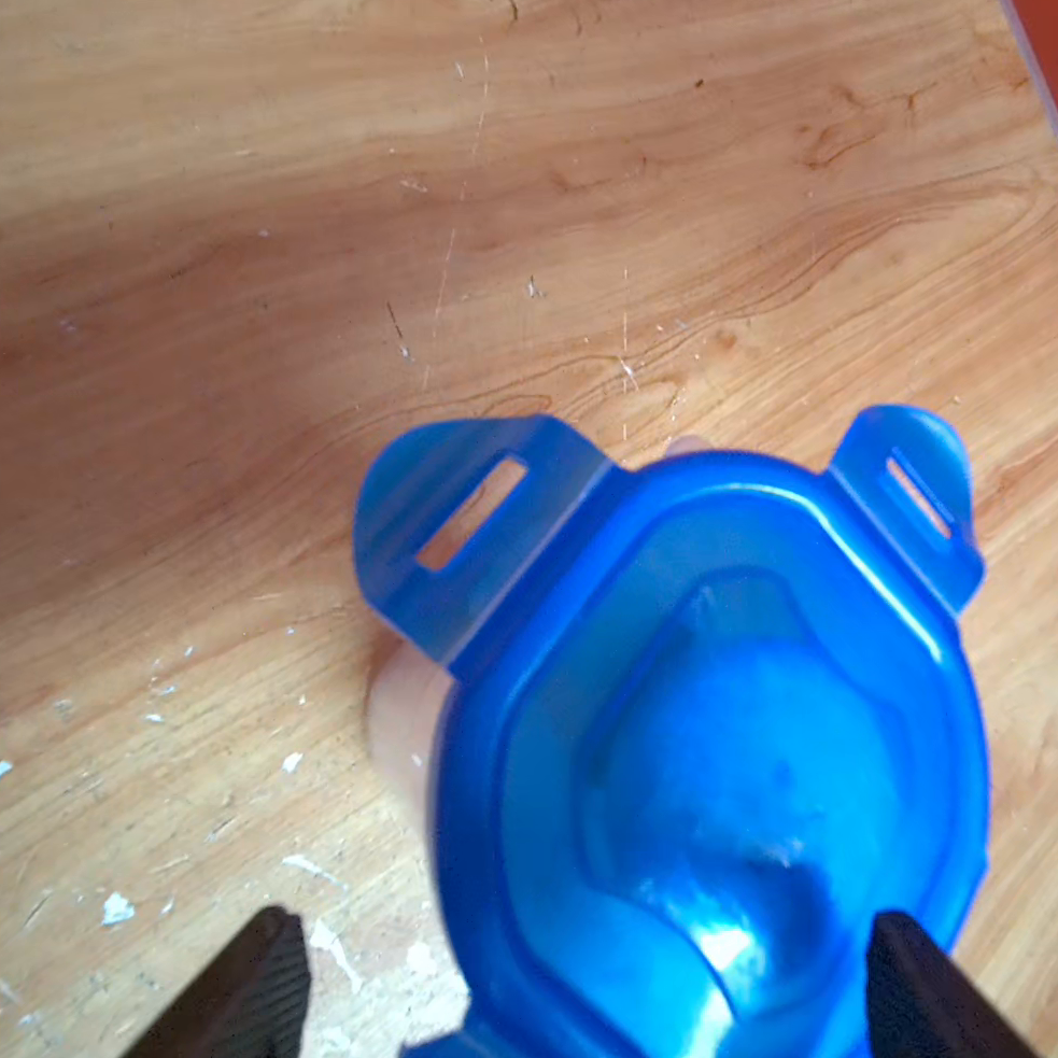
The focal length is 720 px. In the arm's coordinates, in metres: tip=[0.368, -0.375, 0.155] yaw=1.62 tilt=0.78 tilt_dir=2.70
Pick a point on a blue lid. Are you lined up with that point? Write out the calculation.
Blue lid: at (711, 753)
Spot straight below the gripper: (598, 947)
Error right in the picture ≈ 0.012 m
Error up in the picture ≈ 0.023 m
Picture right, in the arm's axes = (cos(yaw), sin(yaw)) = (cos(1.62), sin(1.62)) = (-0.049, 0.999)
Picture up, in the arm's axes = (-sin(yaw), cos(yaw)) = (-0.999, -0.049)
Move = error right × picture right + error up × picture up = 0.012 × (-0.049, 0.999) + 0.023 × (-0.999, -0.049) = (-0.024, 0.011) m
New position = tip + move = (0.368, -0.375) + (-0.024, 0.011) = (0.344, -0.364) m
Length of the move = √((-0.024)² + 0.011²) = 0.026 m
Lined up (within 0.02 m)? 0.026 ≥ 0.02, so no
